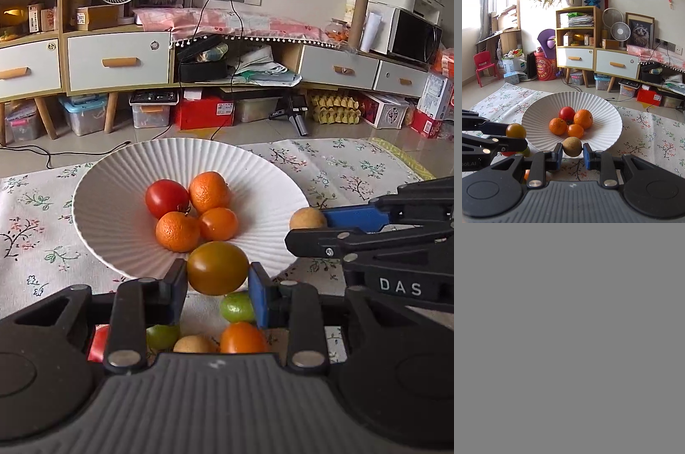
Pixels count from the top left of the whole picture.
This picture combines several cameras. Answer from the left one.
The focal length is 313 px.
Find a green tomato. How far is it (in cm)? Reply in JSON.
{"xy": [236, 307], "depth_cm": 20.8}
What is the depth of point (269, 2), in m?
1.247
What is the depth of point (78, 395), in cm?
4.6
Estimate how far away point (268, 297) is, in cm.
10.4
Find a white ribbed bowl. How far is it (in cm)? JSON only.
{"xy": [118, 203], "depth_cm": 27.6}
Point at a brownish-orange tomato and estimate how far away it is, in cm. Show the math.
Location: (216, 268)
Endpoints: (218, 241), (218, 295)
Span in pixels = 295 - 241 = 54 px
Physical span ≈ 2.6 cm
Depth = focal length × physical span / span in pixels = 313 × 2.6 / 54 = 15.1 cm
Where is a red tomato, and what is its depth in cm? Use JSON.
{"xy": [166, 197], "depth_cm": 27.5}
